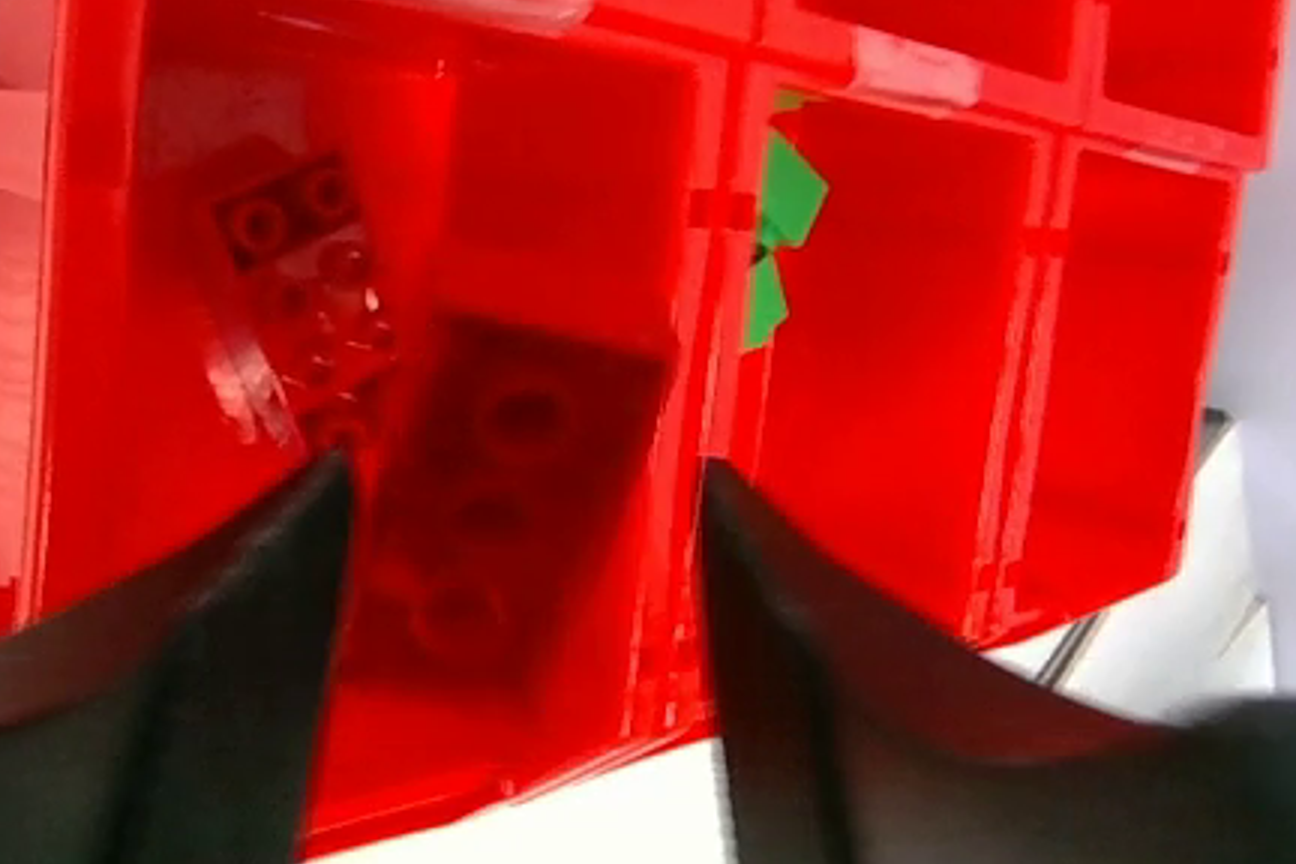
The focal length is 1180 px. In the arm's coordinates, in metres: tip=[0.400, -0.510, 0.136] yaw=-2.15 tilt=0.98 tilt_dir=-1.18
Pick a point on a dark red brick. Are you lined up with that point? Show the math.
Dark red brick: at (322, 313)
Where the gripper would land if lowered straight down: (180, 361)
Offset right in the image ≈ 0.025 m
Offset up in the image ≈ 0.009 m
Image right, in the arm's axes = (cos(yaw), sin(yaw)) = (cos(-2.15), sin(-2.15)) = (-0.547, -0.837)
Image up, in the arm's axes = (-sin(yaw), cos(yaw)) = (0.837, -0.547)
Move = offset right * image right + offset up * image up = 0.025 * (-0.547, -0.837) + 0.009 * (0.837, -0.547) = (-0.006, -0.026) m
New position = tip + move = (0.400, -0.510) + (-0.006, -0.026) = (0.394, -0.536) m
Length of the move = sqrt((-0.006)^2 + (-0.026)^2) = 0.027 m
Lined up (within 0.02 m)? 0.027 >= 0.02, so no
